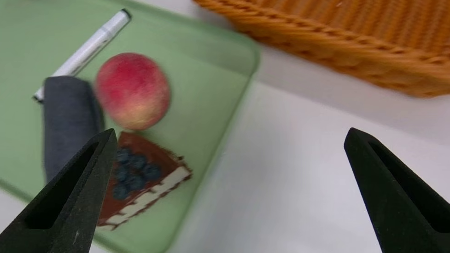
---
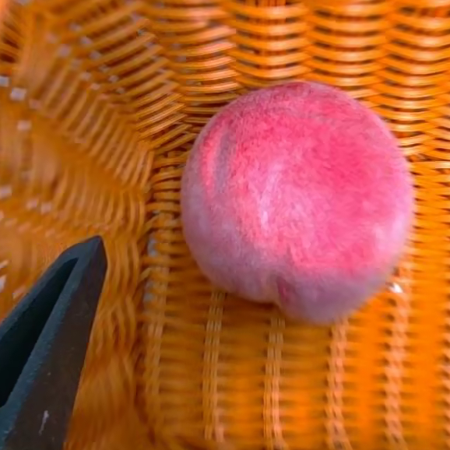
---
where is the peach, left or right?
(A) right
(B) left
A
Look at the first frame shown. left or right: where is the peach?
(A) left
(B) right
A
